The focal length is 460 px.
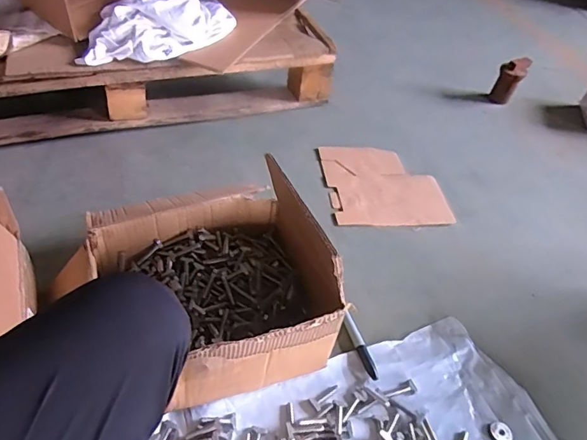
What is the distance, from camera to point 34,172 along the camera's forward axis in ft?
3.26

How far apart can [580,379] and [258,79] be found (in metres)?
0.97

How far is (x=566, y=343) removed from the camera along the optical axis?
0.91 m

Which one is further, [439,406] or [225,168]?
[225,168]

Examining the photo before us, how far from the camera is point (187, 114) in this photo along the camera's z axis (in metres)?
1.17

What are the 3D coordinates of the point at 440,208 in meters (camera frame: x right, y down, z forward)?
(0.315, -0.028, 1.074)

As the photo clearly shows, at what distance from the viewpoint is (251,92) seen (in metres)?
1.28

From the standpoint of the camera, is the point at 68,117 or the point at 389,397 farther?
the point at 68,117

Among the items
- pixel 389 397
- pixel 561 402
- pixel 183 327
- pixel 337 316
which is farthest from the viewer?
pixel 561 402

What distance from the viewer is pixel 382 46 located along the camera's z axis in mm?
1459

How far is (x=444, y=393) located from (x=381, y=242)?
0.32 metres

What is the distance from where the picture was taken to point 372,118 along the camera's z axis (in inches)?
49.48

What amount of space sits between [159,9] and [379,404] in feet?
3.08

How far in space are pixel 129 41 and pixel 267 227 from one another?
54.9cm

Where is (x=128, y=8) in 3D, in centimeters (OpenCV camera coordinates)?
(-39.1, -50.0, 101.8)

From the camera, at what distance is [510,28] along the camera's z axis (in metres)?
1.97

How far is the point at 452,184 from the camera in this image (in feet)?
3.86

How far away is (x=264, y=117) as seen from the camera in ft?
4.05

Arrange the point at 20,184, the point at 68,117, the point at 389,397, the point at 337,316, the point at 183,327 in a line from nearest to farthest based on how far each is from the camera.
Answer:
the point at 183,327, the point at 337,316, the point at 389,397, the point at 20,184, the point at 68,117

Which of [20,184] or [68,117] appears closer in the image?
[20,184]

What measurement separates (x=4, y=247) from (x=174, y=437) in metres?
0.37

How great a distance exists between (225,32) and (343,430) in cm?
91.1

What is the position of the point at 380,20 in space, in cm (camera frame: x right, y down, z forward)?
(27.9, -67.2, 156.7)
